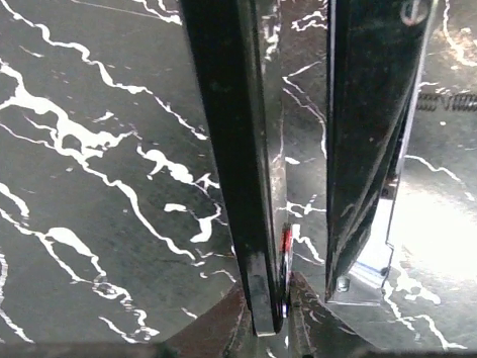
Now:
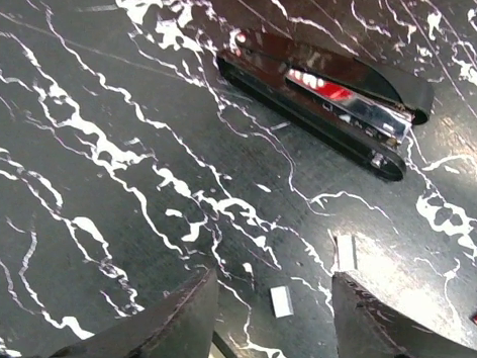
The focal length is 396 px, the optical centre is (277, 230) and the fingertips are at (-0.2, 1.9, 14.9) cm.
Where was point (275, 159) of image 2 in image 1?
[300, 118]
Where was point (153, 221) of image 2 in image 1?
[150, 222]
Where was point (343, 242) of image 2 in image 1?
[401, 220]
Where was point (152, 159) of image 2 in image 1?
[134, 138]
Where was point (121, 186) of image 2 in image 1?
[101, 180]
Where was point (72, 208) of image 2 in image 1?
[43, 218]
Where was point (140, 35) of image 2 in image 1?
out of view
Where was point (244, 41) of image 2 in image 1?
out of view
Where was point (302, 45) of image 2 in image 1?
out of view
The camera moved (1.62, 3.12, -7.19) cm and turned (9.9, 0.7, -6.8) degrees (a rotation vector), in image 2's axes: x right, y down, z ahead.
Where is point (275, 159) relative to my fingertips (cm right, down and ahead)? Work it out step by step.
In image 1: (300, 118)
Lens distortion: small
With the camera's turn undone = (300, 118) rotated by (-9.9, -0.7, 6.8) degrees = (303, 192)
Shift in y = 192 − 159 = 33 px
Pixels from centre = 192 − 230 = -38 px
Depth = (focal length × move down − pixels from centre × move ahead) ÷ shift = (396 × 3.12 − (-38) × (-7.19)) ÷ 33 = (1235.52 − 273.22) ÷ 33 = 962.3 ÷ 33 = 29.2 cm
Right of the camera = (x − centre x) × depth ÷ focal length = (275 − 277) × 29.2 ÷ 396 = -0.1 cm
Down from the camera = (y − centre y) × depth ÷ focal length = (159 − 230) × 29.2 ÷ 396 = -5.2 cm
From the fingertips = (right, down, depth) − fingertips = (-0.1, -5.2, 29.2) − (-0.2, 1.9, 14.9) = (0.1, -7.1, 14.3) cm
Between the fingers? no
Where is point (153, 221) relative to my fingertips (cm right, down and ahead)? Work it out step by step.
In image 1: (150, 222)
Lens distortion: small
With the camera's turn undone = (150, 222) rotated by (-9.9, -0.7, 6.8) degrees = (141, 275)
Shift in y = 275 − 221 = 54 px
Pixels from centre = 275 − 230 = 45 px
Depth = (focal length × move down − pixels from centre × move ahead) ÷ shift = (396 × 3.12 − 45 × (-7.19)) ÷ 54 = (1235.52 − (-323.55)) ÷ 54 = 1559.07 ÷ 54 = 28.9 cm
Right of the camera = (x − centre x) × depth ÷ focal length = (153 − 277) × 28.9 ÷ 396 = -9.0 cm
Down from the camera = (y − centre y) × depth ÷ focal length = (221 − 230) × 28.9 ÷ 396 = -0.7 cm
From the fingertips = (right, down, depth) − fingertips = (-9.0, -0.7, 28.9) − (-0.2, 1.9, 14.9) = (-8.8, -2.6, 14.0) cm
Between the fingers? no
